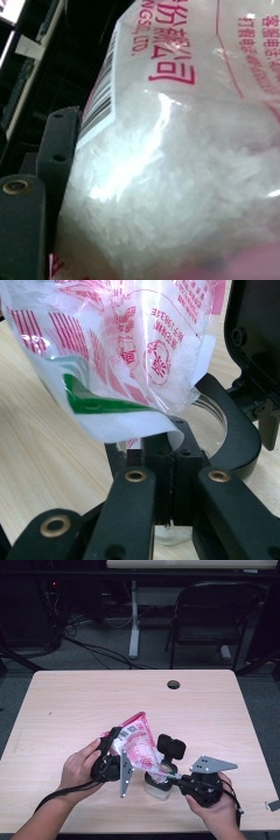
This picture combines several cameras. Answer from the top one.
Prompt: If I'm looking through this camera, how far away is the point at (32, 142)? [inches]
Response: 67.1 in

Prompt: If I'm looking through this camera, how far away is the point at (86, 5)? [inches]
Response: 45.4 in

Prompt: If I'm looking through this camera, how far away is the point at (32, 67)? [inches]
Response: 54.8 in

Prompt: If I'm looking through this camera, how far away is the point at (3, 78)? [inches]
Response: 62.8 in

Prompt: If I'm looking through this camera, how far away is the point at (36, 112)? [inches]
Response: 66.7 in

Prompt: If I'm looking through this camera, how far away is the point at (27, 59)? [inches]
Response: 60.7 in

